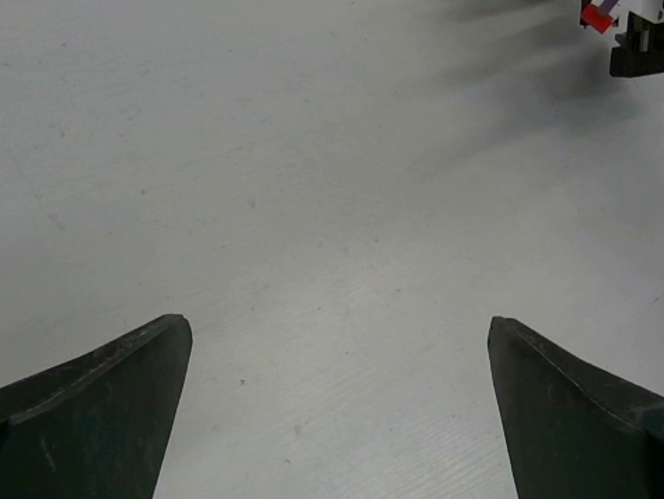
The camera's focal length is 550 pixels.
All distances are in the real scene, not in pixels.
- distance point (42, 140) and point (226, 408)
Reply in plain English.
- The actual distance between point (42, 140) and point (226, 408) is close to 20.6 cm.
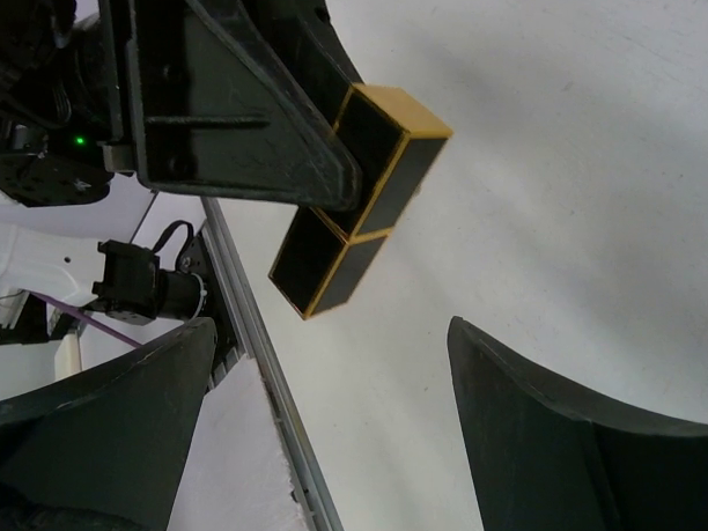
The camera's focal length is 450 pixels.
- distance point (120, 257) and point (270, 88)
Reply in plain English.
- The actual distance between point (120, 257) and point (270, 88) is close to 44.4 cm.
